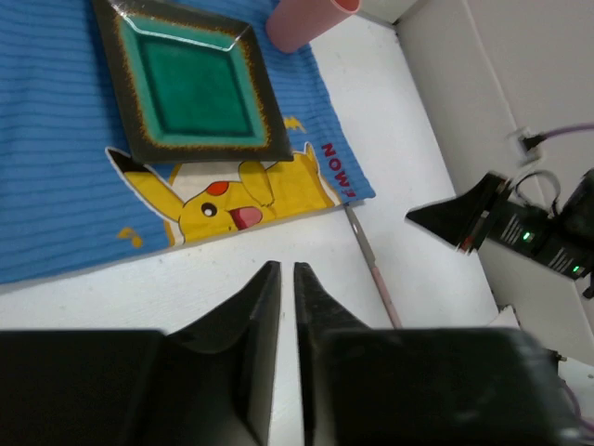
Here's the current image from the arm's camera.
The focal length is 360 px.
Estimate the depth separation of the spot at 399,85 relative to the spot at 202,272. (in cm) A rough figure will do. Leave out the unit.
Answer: 42
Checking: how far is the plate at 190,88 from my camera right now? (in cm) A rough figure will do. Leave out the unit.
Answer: 42
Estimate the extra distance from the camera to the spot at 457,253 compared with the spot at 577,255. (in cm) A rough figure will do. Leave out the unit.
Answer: 36
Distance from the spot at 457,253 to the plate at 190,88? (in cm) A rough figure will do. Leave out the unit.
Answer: 59
